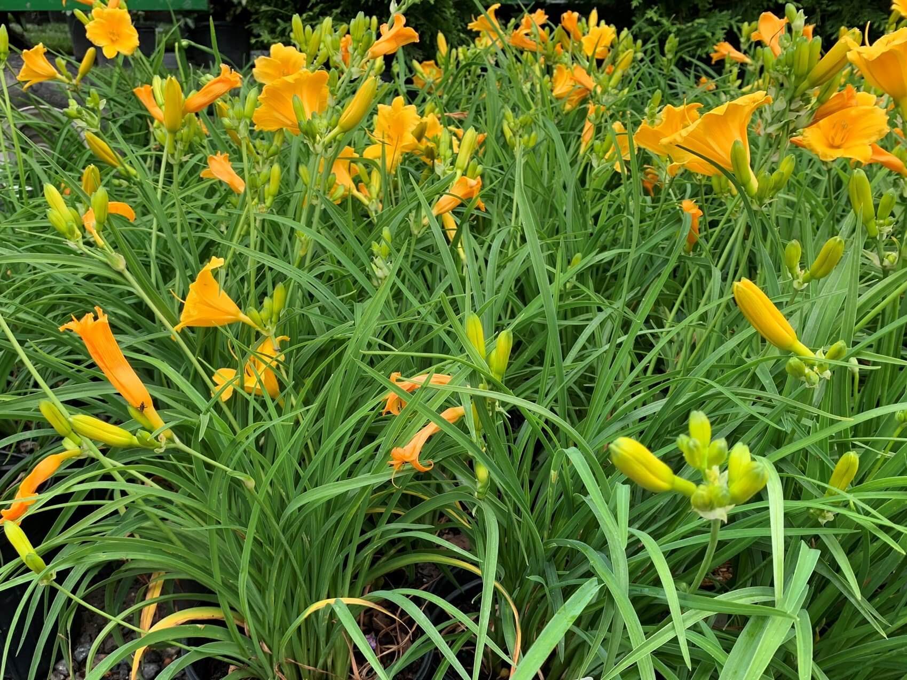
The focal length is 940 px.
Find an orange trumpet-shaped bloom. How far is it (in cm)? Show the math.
Location: (113, 362)
Endpoints: (81, 317), (159, 426)
Span in the image = √((159 - 81)² + (426 - 317)²) = 134 px
Actual span ≈ 8.9 cm
Distance from the camera = focal length · actual span / span in the image = 940 · 8.9 / 134 = 62.4 cm
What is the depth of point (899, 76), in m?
0.70
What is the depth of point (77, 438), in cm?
61.6
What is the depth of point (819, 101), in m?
0.70
